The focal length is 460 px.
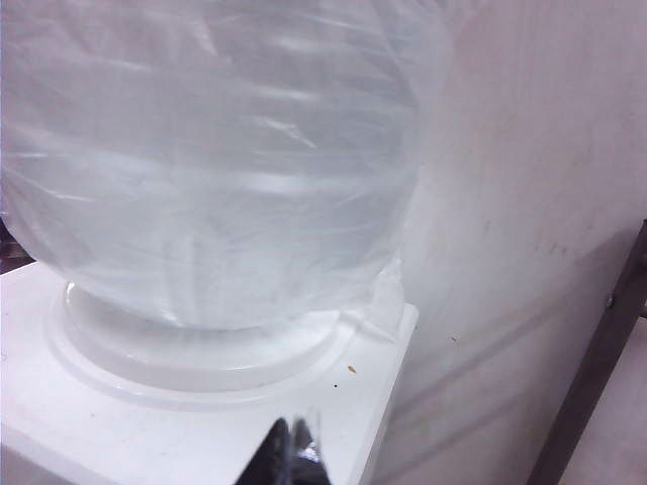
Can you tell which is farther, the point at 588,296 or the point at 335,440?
the point at 588,296

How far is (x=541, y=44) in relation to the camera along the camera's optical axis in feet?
1.17

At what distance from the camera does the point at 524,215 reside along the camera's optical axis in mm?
400

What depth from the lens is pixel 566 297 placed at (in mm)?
405

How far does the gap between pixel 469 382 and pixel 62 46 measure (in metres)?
0.43

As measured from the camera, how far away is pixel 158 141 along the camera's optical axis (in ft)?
0.60

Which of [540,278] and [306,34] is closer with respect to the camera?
[306,34]

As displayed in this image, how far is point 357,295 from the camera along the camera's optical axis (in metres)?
0.28

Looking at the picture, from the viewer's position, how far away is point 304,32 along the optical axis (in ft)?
0.57

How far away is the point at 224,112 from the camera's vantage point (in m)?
0.18

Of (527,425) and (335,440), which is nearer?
(335,440)

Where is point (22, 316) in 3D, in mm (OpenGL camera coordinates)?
(-201, -50, -303)

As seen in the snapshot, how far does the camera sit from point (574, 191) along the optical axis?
0.38 meters

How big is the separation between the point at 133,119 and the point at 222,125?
0.03 meters

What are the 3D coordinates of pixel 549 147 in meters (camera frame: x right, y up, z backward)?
(0.180, 0.077, -0.377)

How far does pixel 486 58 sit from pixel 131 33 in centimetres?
29.8

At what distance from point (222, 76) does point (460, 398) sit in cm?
41.2
